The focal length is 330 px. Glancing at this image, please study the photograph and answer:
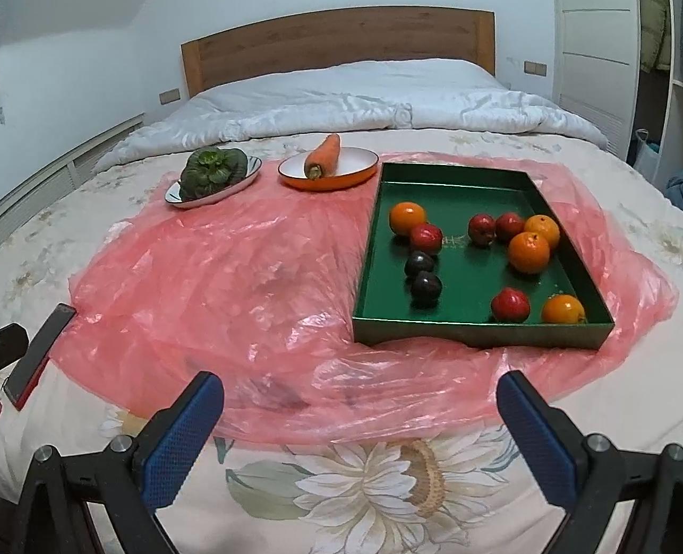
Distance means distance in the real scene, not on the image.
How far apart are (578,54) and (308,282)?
2050 millimetres

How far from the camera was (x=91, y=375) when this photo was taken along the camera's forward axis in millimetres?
240

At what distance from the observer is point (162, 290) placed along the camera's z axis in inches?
13.03

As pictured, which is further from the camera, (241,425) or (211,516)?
(241,425)

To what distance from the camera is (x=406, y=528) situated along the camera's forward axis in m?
0.142

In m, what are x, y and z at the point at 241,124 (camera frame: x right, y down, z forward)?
(-0.296, -0.445, 0.855)

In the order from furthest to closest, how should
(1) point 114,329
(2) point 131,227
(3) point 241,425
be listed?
(2) point 131,227, (1) point 114,329, (3) point 241,425

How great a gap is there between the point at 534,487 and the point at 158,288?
395 millimetres

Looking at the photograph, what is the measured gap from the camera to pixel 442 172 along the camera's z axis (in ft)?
1.474

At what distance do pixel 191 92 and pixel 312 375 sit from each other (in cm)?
213.1

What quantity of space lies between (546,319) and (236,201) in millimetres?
450

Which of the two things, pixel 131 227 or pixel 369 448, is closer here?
pixel 369 448

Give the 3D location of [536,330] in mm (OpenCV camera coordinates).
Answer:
(147, 41, 214)

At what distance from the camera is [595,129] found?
26.53 inches

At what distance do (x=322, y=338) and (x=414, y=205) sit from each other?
17.9 centimetres

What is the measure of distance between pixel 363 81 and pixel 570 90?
1321 mm

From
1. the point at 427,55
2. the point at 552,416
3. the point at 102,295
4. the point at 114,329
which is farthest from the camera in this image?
the point at 427,55

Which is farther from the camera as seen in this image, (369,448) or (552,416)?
(369,448)

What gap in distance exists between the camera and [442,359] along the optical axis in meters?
0.224

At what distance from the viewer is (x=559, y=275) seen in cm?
28.7

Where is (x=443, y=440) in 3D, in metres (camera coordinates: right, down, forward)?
(0.063, 0.104, 0.181)

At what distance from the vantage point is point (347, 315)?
0.278m

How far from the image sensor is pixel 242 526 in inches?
5.85
